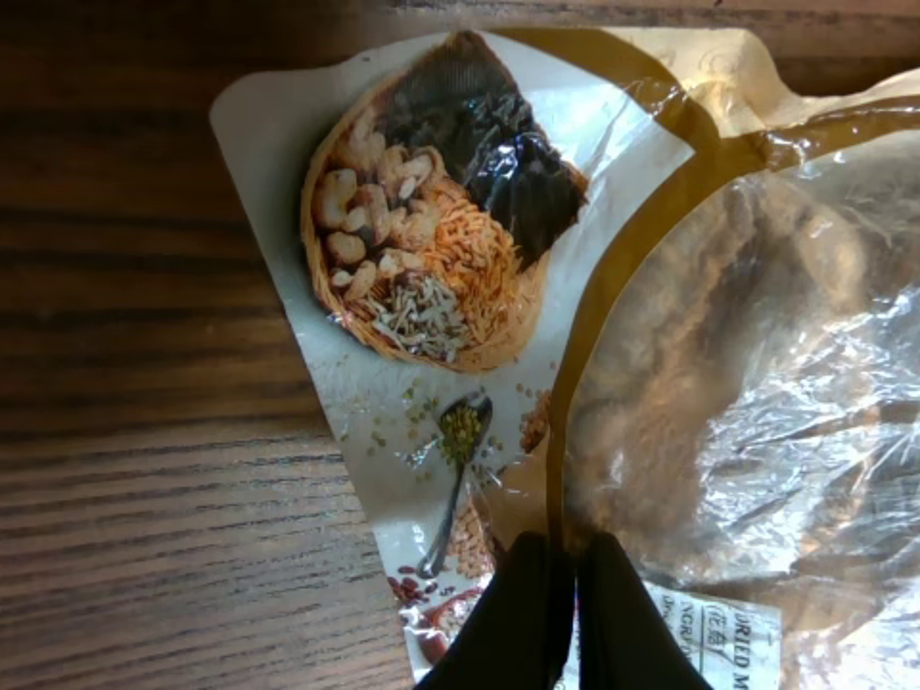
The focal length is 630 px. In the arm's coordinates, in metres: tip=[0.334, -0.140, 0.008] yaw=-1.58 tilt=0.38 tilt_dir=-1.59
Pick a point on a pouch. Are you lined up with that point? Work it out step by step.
Pouch: at (805, 328)
Where the gripper would land: (521, 511)
Offset right in the picture ≈ 0.054 m
Offset up in the picture ≈ 0.026 m
Picture right, in the arm's axes = (cos(yaw), sin(yaw)) = (cos(-1.58), sin(-1.58)) = (-0.009, -1.000)
Picture up, in the arm's axes = (-sin(yaw), cos(yaw)) = (1.000, -0.009)
Move = offset right × picture right + offset up × picture up = 0.054 × (-0.009, -1.000) + 0.026 × (1.000, -0.009) = (0.026, -0.054) m
New position = tip + move = (0.334, -0.140) + (0.026, -0.054) = (0.360, -0.194) m
Length of the move = √(0.026² + (-0.054)²) = 0.060 m
Lined up (within 0.02 m)? 0.060 ≥ 0.02, so no
